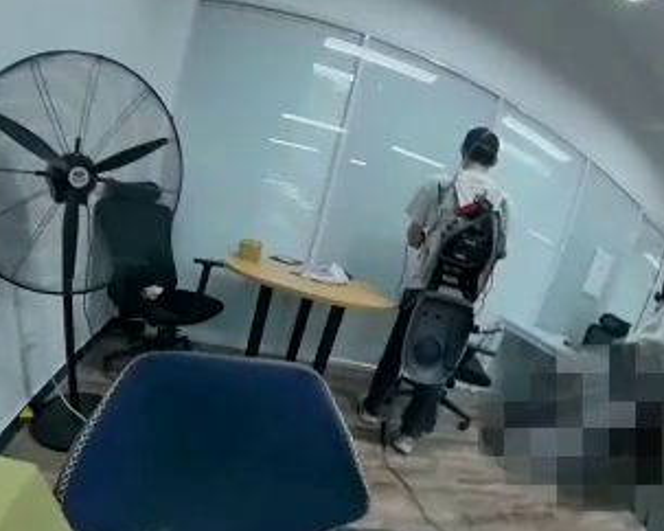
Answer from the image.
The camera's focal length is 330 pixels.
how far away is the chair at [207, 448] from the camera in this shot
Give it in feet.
1.2 feet

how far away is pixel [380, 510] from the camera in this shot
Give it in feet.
3.9 feet

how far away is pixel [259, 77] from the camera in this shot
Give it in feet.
7.2 feet

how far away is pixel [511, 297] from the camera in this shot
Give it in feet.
9.7 feet

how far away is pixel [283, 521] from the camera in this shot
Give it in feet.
1.3 feet

